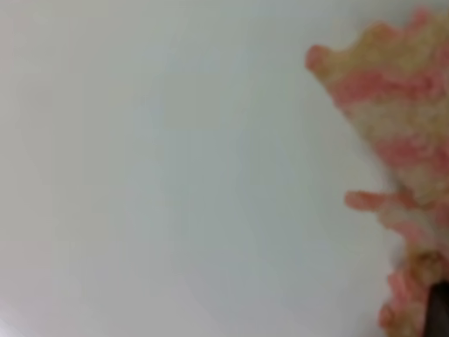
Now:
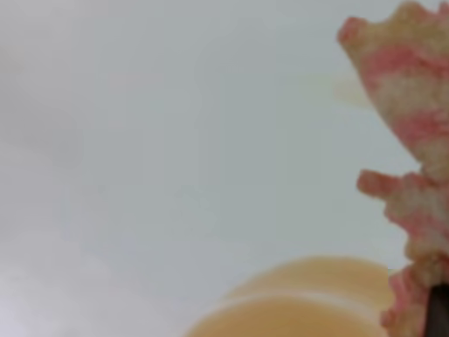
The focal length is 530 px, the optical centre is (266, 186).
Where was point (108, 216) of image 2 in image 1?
out of view
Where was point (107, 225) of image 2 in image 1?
out of view
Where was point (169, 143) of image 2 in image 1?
out of view
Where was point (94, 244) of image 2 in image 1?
out of view
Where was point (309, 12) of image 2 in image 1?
out of view
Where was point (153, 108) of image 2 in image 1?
out of view
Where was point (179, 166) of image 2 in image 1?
out of view
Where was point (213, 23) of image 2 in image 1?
out of view
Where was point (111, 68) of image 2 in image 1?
out of view
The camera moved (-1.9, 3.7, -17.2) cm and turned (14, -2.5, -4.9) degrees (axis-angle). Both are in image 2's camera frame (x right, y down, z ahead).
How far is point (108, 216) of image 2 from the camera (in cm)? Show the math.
In image 1: out of view, so can't triangulate
Depth by eye ≈ 29.0 cm
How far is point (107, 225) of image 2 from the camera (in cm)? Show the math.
In image 1: out of view, so can't triangulate
Depth by eye ≈ 29.0 cm
